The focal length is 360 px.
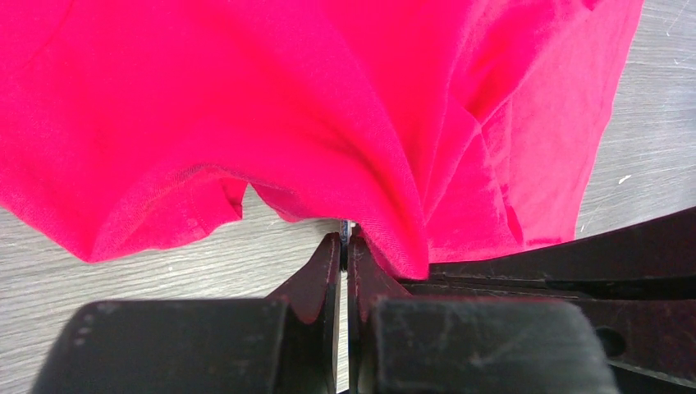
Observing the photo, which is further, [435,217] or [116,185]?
[435,217]

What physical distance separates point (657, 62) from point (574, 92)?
155 mm

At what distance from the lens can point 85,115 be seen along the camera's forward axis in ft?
0.57

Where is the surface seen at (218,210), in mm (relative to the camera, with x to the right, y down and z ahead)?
(-75, 7, 205)

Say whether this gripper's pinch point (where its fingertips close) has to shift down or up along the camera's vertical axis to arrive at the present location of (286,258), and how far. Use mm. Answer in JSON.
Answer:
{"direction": "down", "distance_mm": 22}

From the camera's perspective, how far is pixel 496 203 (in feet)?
0.96

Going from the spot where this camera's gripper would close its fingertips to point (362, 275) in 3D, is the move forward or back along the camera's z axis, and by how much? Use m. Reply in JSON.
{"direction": "back", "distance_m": 0.052}

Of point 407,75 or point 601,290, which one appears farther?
point 407,75

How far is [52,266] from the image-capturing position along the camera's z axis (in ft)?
0.58

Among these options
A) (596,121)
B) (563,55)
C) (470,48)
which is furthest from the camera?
(596,121)

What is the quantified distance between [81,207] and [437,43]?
0.21 meters

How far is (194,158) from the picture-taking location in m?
0.18

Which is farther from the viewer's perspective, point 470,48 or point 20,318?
point 470,48

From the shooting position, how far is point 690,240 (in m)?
0.10

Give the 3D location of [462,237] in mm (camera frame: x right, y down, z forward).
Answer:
(93, 32, 289)

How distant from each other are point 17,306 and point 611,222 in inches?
22.98

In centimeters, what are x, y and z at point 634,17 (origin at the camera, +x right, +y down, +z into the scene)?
(28.2, -17.8, 34.6)

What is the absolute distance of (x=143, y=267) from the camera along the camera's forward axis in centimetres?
19.6

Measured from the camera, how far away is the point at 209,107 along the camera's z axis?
0.19m

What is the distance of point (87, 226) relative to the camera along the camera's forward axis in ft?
0.58

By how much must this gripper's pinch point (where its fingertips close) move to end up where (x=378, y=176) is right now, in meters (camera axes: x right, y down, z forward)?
(0.017, -0.028, 0.007)

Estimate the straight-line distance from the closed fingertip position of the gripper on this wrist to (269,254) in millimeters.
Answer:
97

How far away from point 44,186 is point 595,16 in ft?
1.41

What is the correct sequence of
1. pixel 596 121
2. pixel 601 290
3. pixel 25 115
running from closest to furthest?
pixel 601 290 → pixel 25 115 → pixel 596 121

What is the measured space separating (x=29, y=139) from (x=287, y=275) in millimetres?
155

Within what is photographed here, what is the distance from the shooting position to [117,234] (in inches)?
7.03

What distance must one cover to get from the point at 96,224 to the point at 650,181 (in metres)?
0.62
